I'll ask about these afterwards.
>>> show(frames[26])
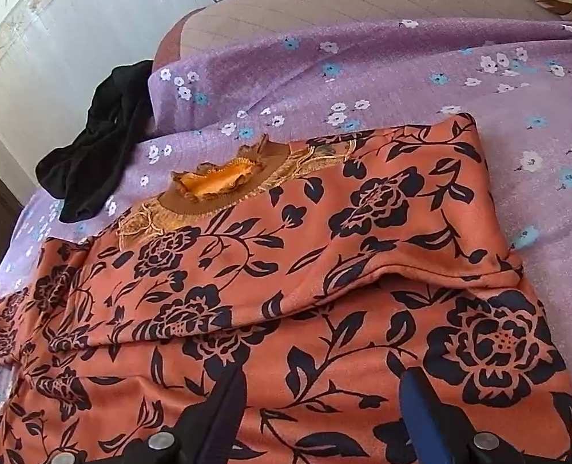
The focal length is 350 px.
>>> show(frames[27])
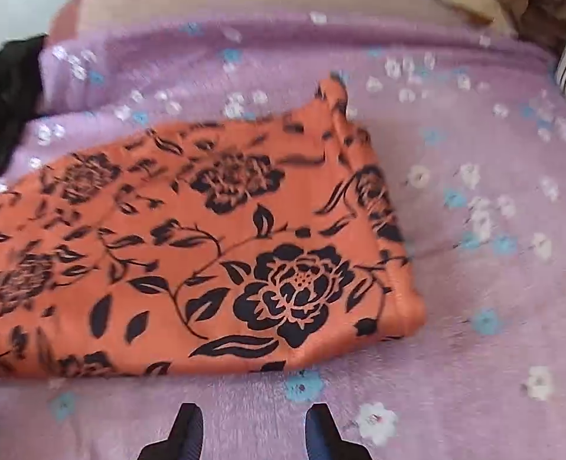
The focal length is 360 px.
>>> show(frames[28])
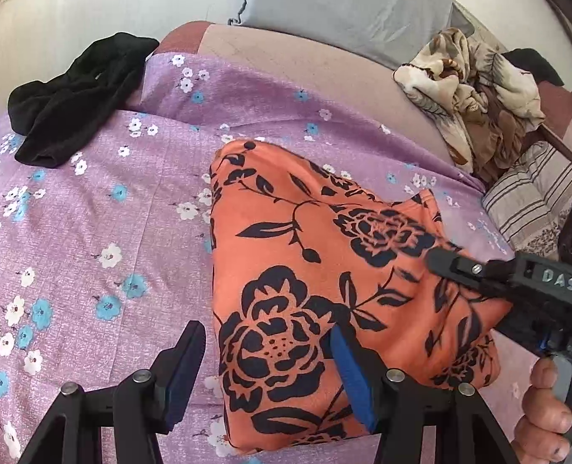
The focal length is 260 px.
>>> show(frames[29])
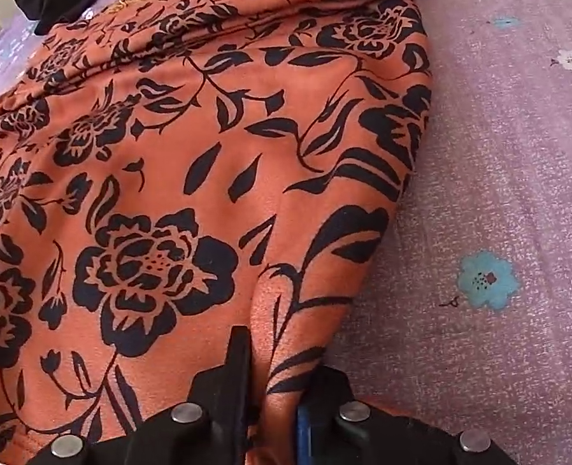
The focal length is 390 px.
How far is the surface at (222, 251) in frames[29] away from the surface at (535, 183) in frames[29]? roughly 13.1 centimeters
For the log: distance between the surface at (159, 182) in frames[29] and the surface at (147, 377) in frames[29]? Looks like 10.4 centimeters.
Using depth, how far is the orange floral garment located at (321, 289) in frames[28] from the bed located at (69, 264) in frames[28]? They're about 20.7 centimeters apart.
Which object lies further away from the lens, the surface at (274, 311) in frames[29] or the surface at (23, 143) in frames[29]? The surface at (23, 143) in frames[29] is more distant.
